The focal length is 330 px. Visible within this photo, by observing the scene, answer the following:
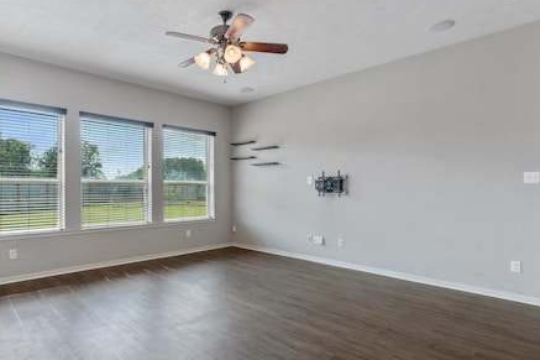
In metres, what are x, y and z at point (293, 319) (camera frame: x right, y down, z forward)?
(0.20, 1.32, 3.16)

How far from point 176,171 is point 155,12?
10.7ft

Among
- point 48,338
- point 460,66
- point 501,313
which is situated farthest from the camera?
point 460,66

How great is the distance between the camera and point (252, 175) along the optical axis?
663 cm

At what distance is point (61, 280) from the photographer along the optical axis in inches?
160

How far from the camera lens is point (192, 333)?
2.76 metres

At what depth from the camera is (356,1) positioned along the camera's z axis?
3272 millimetres

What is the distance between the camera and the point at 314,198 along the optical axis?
569cm

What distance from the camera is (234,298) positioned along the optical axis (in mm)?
3675

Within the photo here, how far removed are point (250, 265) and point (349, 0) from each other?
147 inches

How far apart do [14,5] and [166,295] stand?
3304 millimetres

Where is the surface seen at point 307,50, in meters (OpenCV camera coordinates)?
(0.43, -1.62, 4.33)

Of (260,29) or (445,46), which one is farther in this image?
(445,46)

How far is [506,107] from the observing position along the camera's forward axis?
4.10 meters

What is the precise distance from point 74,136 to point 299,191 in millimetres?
3687

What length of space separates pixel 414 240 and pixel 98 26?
4.62 m

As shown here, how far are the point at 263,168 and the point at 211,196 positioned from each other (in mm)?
1197

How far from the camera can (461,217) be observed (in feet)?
14.3

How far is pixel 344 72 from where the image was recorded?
5.27m

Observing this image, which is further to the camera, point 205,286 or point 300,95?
point 300,95

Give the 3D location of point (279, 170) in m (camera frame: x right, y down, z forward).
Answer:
(0.14, -0.17, 6.20)

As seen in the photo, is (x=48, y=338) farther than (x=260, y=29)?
No

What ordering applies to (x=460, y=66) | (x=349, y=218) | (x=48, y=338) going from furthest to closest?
1. (x=349, y=218)
2. (x=460, y=66)
3. (x=48, y=338)
